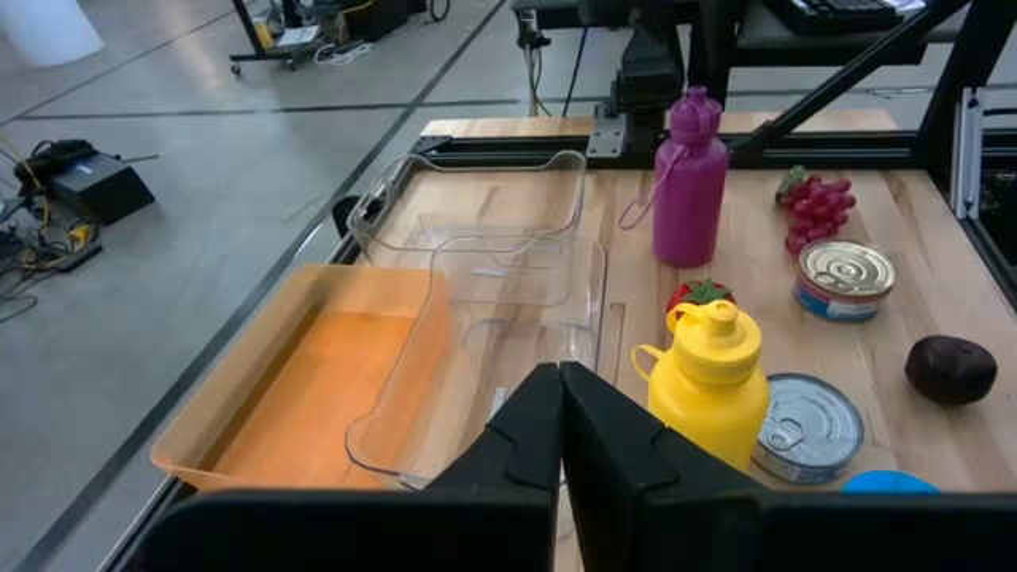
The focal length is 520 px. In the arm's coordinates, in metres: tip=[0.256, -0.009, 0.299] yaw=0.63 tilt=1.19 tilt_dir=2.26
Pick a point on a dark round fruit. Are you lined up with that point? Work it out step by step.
Dark round fruit: at (951, 366)
Where the gripper would land if lowered vertically: below the picture
Offset right in the picture: about 0.301 m
Offset up in the picture: about 0.192 m
Picture right, in the arm's axes = (cos(yaw), sin(yaw)) = (cos(0.63), sin(0.63)) = (0.808, 0.589)
Picture up, in the arm's axes = (-sin(yaw), cos(yaw)) = (-0.589, 0.808)
Move = offset right * picture right + offset up * picture up = 0.301 * (0.808, 0.589) + 0.192 * (-0.589, 0.808) = (0.130, 0.332) m
Goal = tip + move = (0.256, -0.009) + (0.130, 0.332) = (0.386, 0.323) m
Length of the move = sqrt(0.130^2 + 0.332^2) = 0.357 m
Lined up (within 0.02 m)? 0.357 >= 0.02, so no
